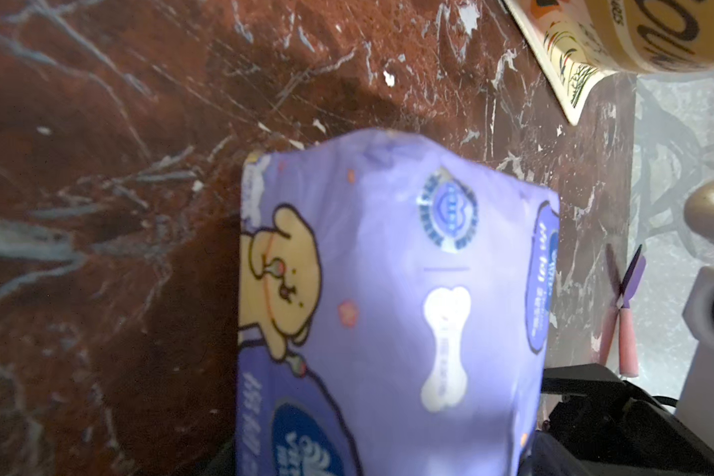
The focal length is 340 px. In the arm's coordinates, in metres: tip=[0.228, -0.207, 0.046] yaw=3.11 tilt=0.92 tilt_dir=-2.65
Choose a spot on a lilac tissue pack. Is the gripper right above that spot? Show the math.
Lilac tissue pack: pixel (400, 246)
Where the gripper would land: (390, 451)
Error right in the picture: about -0.019 m (measured in the arm's xy plane; from this camera angle, the point appears right of the landing spot)
Error up in the picture: about 0.054 m
Picture right, in the arm's axes = (cos(yaw), sin(yaw)) = (cos(3.11), sin(3.11)) = (-1.000, 0.032)
Picture up, in the arm's axes = (-sin(yaw), cos(yaw)) = (-0.032, -1.000)
Move = error right * picture right + error up * picture up = -0.019 * (-1.000, 0.032) + 0.054 * (-0.032, -1.000) = (0.017, -0.055) m
Goal = tip + move = (0.228, -0.207) + (0.017, -0.055) = (0.245, -0.262) m
Distance to move = sqrt(0.017^2 + (-0.055)^2) = 0.058 m
Lined up (within 0.02 m)? 0.058 >= 0.02, so no
